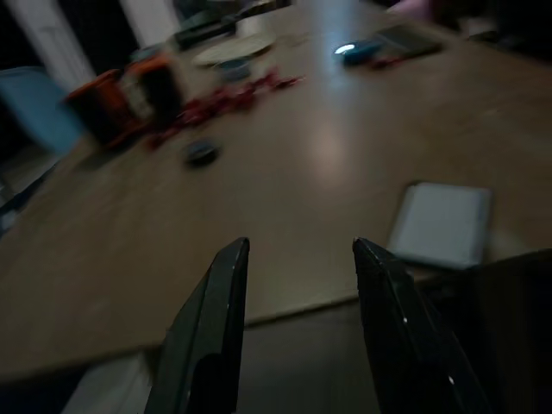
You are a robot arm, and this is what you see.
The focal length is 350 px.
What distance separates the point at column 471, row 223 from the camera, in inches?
Approximately 9.1 inches
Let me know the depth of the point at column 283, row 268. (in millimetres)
Approximately 250 millimetres
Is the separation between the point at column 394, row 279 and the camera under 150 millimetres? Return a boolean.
True
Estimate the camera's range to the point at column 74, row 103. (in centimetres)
Approximately 46.6 centimetres
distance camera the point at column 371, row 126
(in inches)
Approximately 15.2 inches
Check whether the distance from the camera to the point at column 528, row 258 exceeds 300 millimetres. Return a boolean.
False
